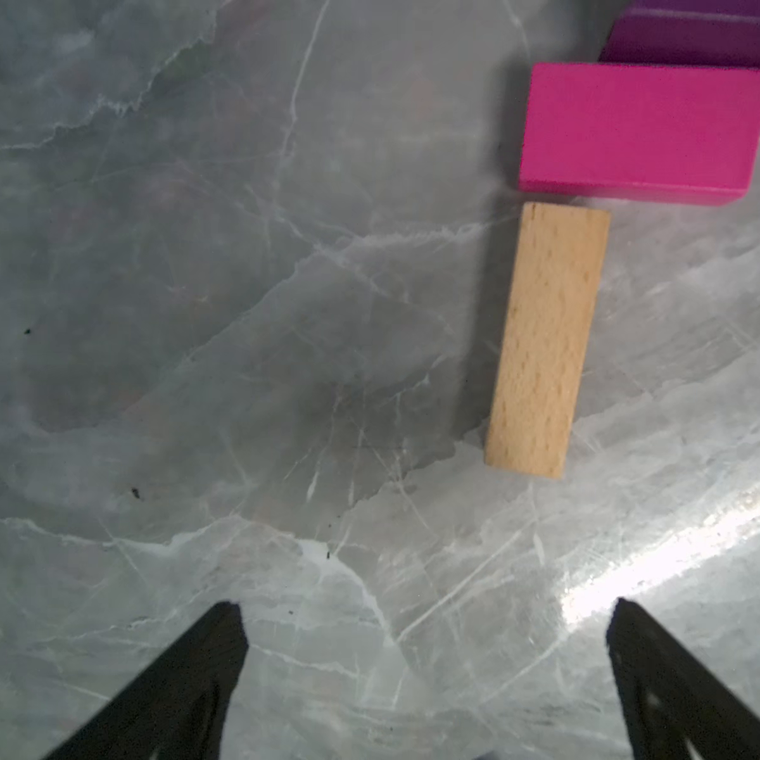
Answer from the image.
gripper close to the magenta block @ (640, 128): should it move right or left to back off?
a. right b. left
b

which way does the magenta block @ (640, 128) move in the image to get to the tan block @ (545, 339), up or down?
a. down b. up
a

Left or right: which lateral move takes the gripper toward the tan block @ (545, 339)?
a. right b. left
a

